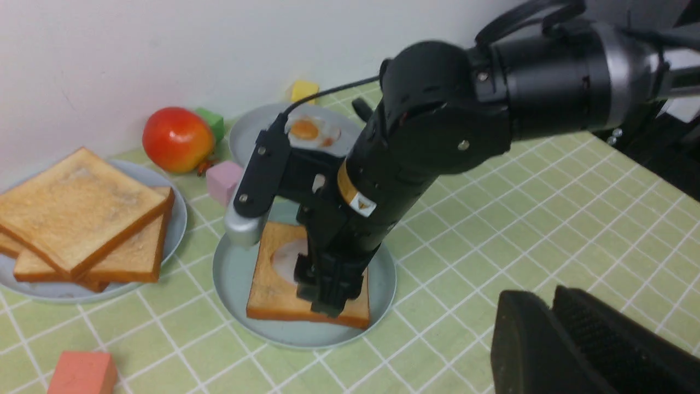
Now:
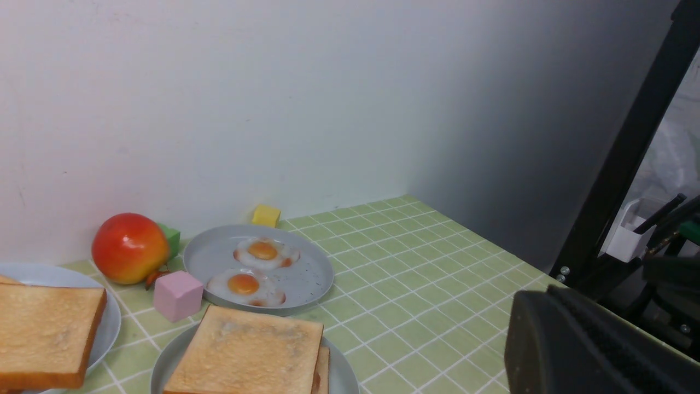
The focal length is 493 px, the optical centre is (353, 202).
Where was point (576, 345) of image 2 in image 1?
on the gripper
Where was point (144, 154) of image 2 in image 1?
[177, 42]
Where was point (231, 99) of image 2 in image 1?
out of view
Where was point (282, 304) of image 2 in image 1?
hidden
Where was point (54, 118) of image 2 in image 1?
[83, 18]
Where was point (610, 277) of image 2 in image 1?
[665, 137]
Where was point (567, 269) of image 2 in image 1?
[620, 131]
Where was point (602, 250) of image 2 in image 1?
[663, 110]
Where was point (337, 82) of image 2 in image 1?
out of view
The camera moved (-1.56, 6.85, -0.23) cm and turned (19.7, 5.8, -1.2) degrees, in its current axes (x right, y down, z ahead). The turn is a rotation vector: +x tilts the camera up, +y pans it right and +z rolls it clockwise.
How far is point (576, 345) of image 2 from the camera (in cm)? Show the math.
Match in image 1: it moves with the camera, so can't triangulate
Depth: about 9.3 cm
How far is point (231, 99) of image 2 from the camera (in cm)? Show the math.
Match in image 1: out of view, so can't triangulate
Depth: about 63.8 cm
